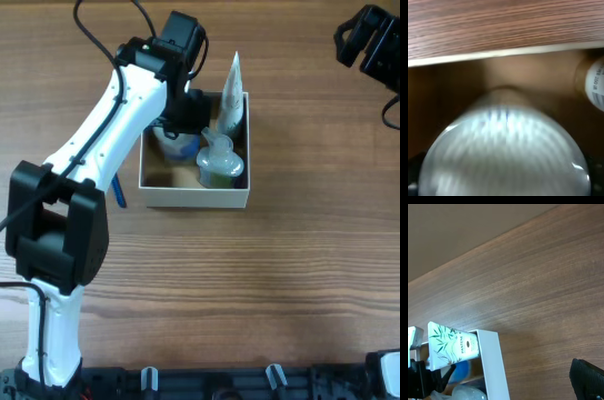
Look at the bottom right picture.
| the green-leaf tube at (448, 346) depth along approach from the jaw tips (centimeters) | 16.7 |
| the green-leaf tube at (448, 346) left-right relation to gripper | left |
